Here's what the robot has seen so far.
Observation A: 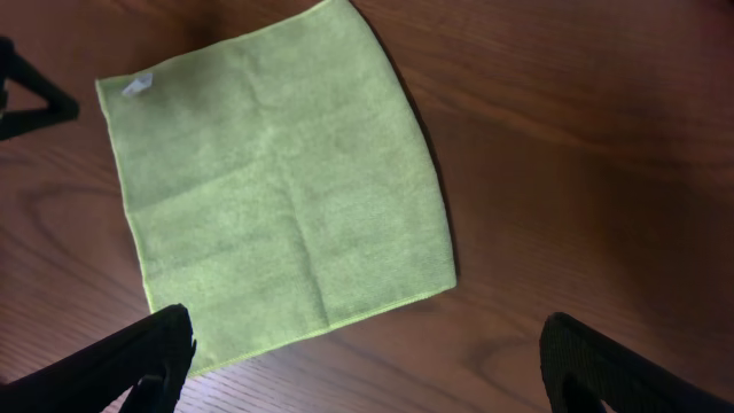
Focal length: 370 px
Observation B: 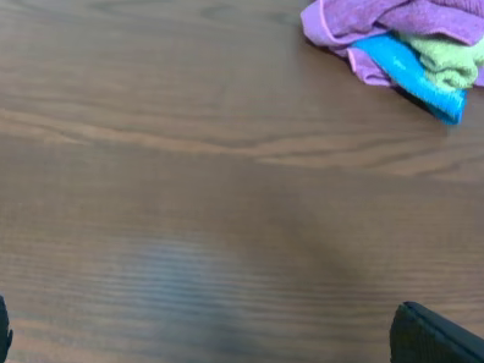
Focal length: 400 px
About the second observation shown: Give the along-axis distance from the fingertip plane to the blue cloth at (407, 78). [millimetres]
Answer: About 341 mm.
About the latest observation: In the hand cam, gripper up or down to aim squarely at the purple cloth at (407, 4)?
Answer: Up.
